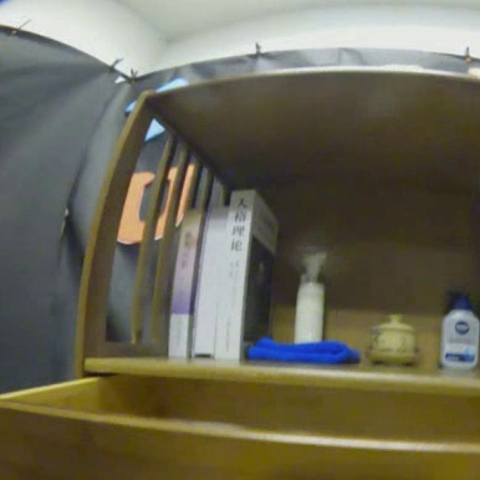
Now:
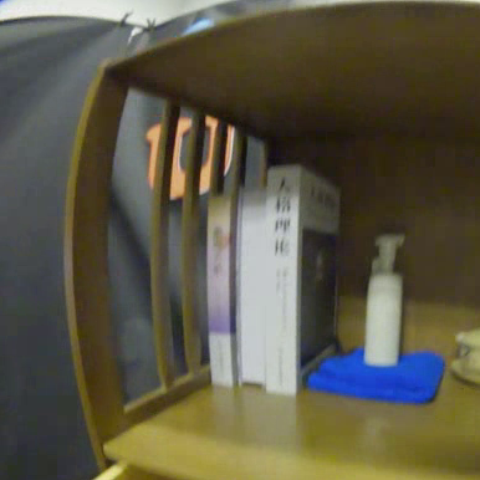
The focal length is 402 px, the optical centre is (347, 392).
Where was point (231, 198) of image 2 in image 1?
[201, 211]
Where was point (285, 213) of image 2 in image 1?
[241, 222]
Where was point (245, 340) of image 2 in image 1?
[200, 319]
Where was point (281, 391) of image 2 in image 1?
[227, 357]
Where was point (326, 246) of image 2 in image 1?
[267, 259]
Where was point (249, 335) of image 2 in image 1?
[204, 316]
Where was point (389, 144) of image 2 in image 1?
[319, 189]
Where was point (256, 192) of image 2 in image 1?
[220, 208]
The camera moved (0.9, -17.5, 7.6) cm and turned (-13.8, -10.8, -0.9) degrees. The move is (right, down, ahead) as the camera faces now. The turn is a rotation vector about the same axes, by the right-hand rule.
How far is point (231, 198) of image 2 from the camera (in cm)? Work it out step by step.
Same point in image 1: (201, 211)
Lens distortion: too large to triangulate
Estimated depth ≈ 35.9 cm
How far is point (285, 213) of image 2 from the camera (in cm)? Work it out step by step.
Same point in image 1: (241, 222)
Lens distortion: too large to triangulate
Estimated depth ≈ 35.4 cm
